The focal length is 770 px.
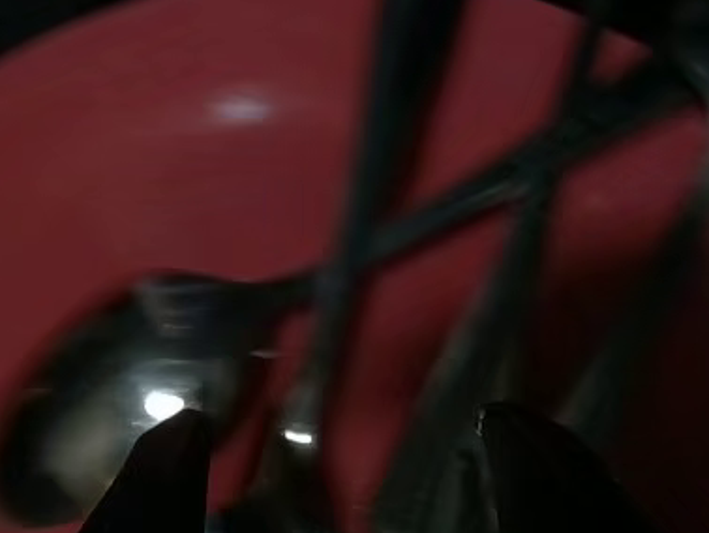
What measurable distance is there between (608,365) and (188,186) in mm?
93

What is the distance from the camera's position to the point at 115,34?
0.180 m

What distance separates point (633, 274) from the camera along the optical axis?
13.6cm

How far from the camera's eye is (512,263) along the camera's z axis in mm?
139

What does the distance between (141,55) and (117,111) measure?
0.015m

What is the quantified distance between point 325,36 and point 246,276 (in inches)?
2.26

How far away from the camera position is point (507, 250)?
0.141 meters

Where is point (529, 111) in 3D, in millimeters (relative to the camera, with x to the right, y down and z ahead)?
(33, -29, 154)

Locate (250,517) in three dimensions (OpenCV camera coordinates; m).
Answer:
(-0.017, 0.042, 0.126)

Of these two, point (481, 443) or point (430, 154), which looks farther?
point (430, 154)

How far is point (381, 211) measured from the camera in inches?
5.92

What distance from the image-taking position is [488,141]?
15.4 centimetres

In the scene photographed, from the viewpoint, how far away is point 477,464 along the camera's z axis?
11.3cm

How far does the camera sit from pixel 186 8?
18.1cm

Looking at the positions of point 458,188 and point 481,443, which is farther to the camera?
point 458,188

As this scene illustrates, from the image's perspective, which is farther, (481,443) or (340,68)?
(340,68)

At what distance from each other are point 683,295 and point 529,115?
1.79 inches

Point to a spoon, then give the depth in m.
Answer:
(115, 387), 0.140 m
